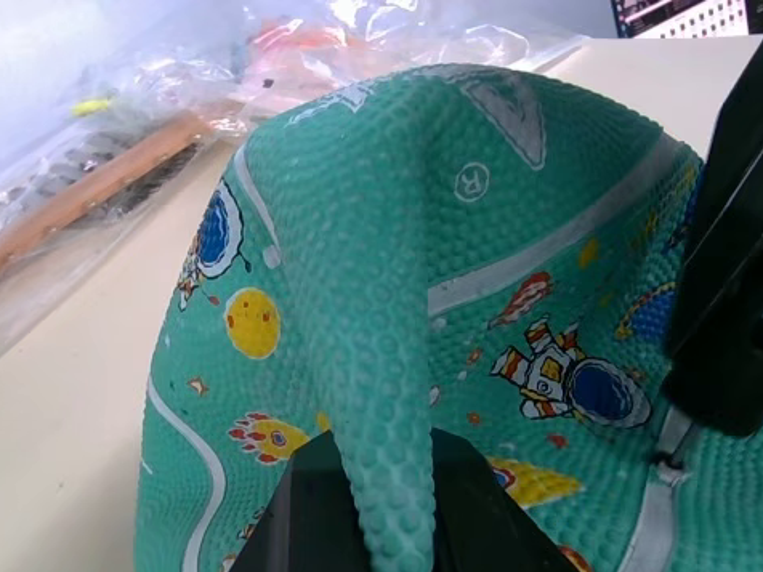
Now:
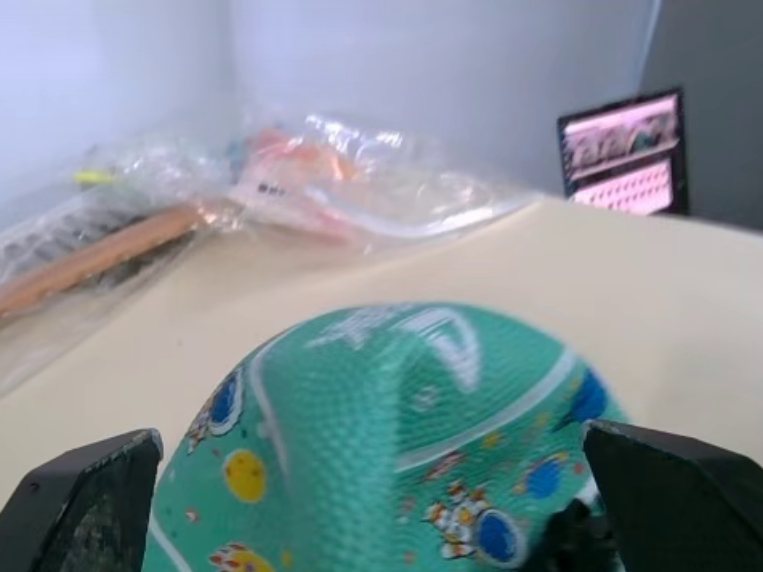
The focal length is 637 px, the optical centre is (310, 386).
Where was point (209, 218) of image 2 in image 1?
[213, 124]
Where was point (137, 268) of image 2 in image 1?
[145, 192]
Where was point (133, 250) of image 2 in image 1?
[137, 172]
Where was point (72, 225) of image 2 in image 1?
[77, 159]
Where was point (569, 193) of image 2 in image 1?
[625, 37]
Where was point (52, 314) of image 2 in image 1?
[60, 251]
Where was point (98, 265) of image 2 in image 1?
[101, 192]
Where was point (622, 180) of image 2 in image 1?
[687, 13]
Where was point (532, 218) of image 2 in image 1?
[579, 62]
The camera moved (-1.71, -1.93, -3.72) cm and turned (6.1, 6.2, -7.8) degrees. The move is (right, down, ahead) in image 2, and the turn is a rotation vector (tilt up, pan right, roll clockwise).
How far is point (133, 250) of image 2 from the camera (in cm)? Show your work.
In image 1: (137, 172)
Lens distortion: small
Corrected for the turn = (137, 172) rotated by (-6.1, -6.2, 7.8) degrees = (94, 213)
Shift in x = 94 - 133 = -39 px
Pixels from centre = 94 - 310 = -216 px
Depth = (focal length * move right - pixels from centre * move ahead) / shift = (637 * (-1.71) - (-216) * (-3.72)) / (-39) = (-1089.27 - 803.52) / (-39) = -1892.79 / (-39) = 48.5 cm
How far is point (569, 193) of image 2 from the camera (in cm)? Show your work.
In image 1: (625, 37)
Lens distortion: too large to triangulate
Estimated depth ~ 94.3 cm
